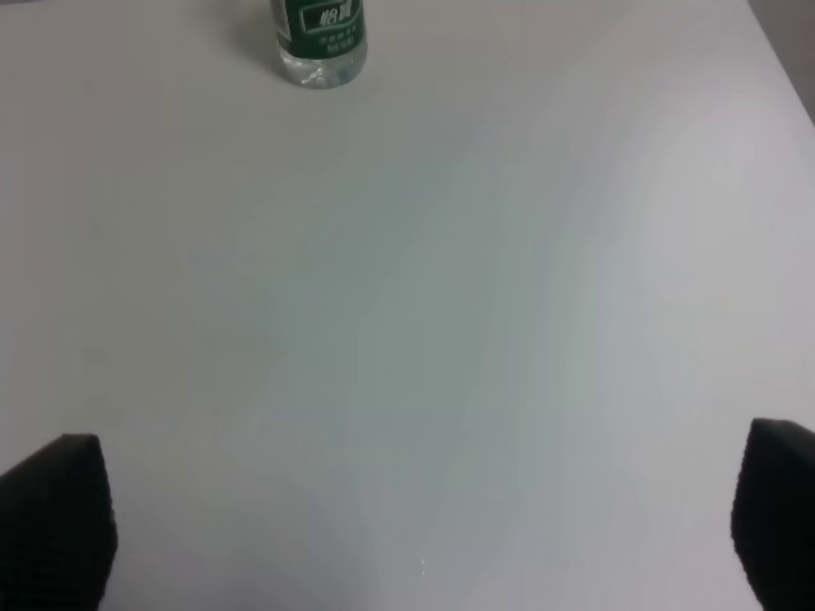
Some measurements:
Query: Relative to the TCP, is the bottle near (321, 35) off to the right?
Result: no
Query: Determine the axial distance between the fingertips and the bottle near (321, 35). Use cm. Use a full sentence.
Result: Measured along the approach axis, the fingertips are short of the bottle near (321, 35) by 37.8 centimetres.
